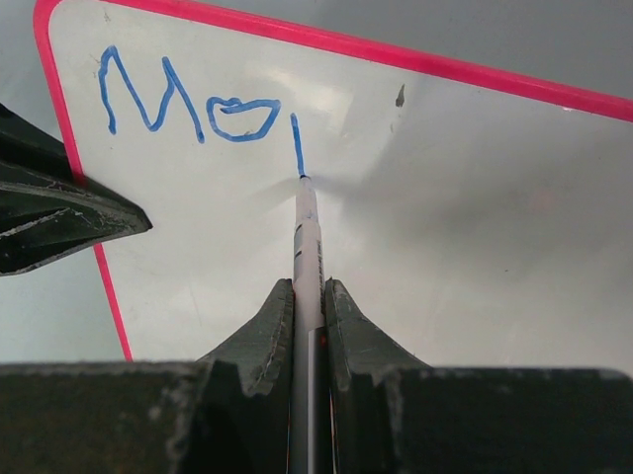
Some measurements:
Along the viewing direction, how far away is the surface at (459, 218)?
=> about 179 mm
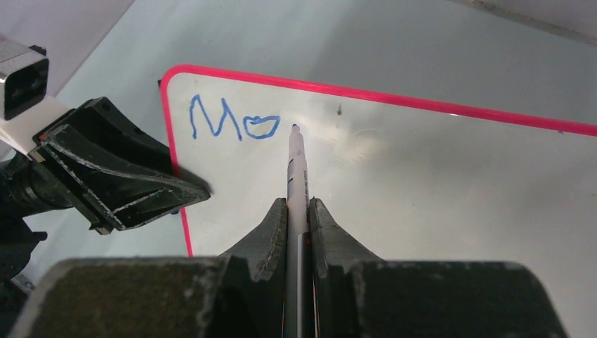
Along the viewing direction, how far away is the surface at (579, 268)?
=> about 226 mm
